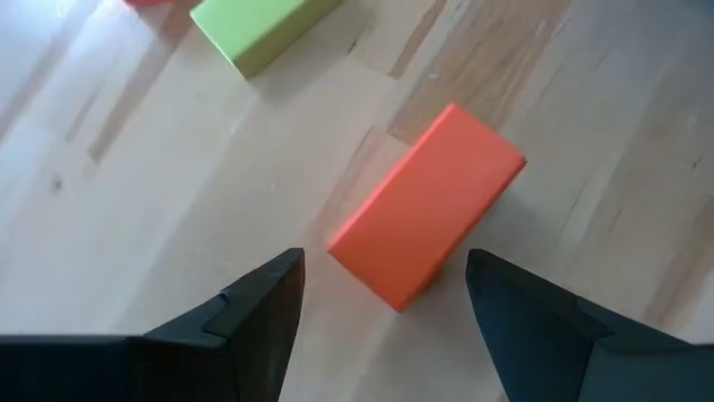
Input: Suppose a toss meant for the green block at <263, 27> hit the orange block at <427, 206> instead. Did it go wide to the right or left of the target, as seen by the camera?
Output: right
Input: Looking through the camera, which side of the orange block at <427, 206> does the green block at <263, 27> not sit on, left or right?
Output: right
